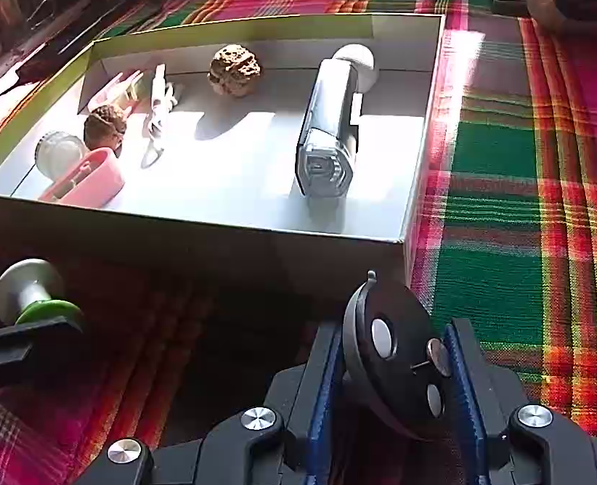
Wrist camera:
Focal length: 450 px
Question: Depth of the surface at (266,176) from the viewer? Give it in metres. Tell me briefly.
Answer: The depth is 0.195 meters.

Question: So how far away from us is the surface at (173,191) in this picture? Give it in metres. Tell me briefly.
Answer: I'd say 0.204 meters.

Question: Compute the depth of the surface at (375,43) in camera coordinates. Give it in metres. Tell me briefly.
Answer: Roughly 0.220 meters from the viewpoint.

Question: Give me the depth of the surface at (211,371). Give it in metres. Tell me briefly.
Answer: I'd estimate 0.144 meters.

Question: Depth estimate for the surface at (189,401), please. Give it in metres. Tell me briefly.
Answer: Its depth is about 0.139 meters.

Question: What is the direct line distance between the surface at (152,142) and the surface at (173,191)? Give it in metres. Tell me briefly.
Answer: Just about 0.047 meters.

